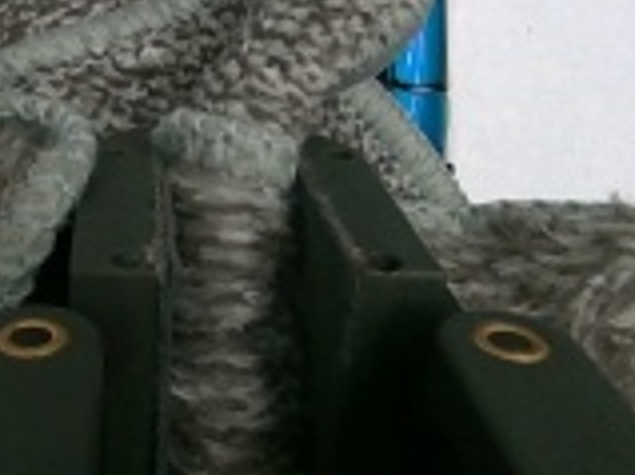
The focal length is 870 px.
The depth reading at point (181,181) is 0.09 metres.
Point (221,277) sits 0.09 metres from the camera.
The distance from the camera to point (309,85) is 0.10 metres.
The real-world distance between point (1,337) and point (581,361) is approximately 0.05 metres.
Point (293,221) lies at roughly 0.09 metres from the camera.
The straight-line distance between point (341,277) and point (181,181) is 0.02 metres.
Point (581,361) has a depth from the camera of 0.07 metres.
